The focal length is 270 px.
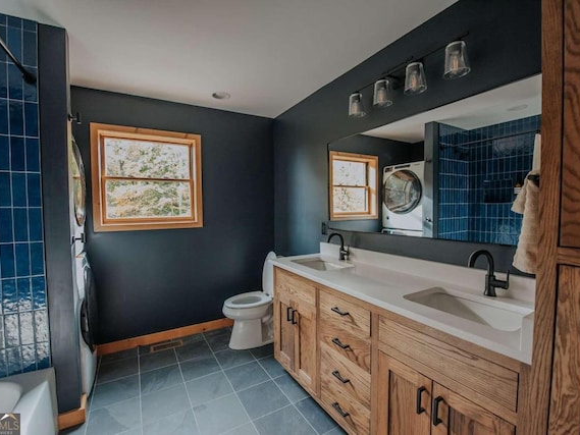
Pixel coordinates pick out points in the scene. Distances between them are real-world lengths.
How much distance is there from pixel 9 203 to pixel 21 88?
68 centimetres

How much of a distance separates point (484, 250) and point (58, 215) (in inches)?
93.0

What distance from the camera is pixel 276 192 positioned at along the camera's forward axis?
3.21 metres

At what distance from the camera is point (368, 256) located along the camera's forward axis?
202 cm

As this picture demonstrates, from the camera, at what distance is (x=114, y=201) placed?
248 cm

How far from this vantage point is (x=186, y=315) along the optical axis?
2.78 meters

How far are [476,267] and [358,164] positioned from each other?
107cm

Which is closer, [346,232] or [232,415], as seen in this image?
[232,415]

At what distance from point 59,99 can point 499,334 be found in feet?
8.11

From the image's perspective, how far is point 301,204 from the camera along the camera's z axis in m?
2.80

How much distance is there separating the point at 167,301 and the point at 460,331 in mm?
2555

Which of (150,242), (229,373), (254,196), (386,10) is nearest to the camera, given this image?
(386,10)

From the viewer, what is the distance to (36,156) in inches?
61.1

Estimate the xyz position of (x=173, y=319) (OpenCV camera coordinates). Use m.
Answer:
(-1.19, 1.04, 2.72)

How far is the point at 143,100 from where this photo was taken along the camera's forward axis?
252 cm

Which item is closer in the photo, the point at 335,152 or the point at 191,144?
the point at 335,152

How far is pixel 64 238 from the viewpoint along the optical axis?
5.32ft

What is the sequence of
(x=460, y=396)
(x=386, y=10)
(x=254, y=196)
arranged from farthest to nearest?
(x=254, y=196) → (x=386, y=10) → (x=460, y=396)

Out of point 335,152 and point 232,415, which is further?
point 335,152

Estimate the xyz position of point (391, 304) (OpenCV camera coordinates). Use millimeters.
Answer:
(445, 380, 1198)

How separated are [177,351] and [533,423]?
2.51 m

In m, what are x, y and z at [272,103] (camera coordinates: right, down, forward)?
(-0.18, -1.17, 2.77)

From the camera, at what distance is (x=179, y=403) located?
180 cm
